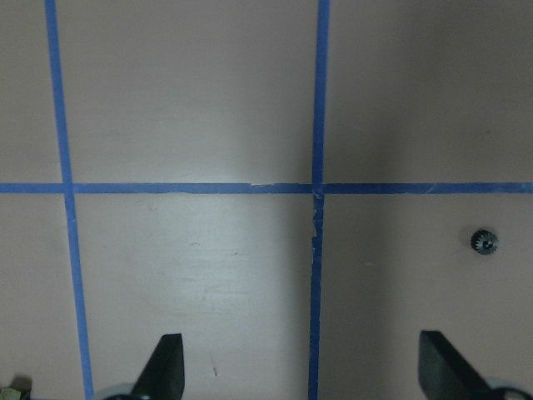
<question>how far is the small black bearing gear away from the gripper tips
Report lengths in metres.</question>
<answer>0.277</answer>
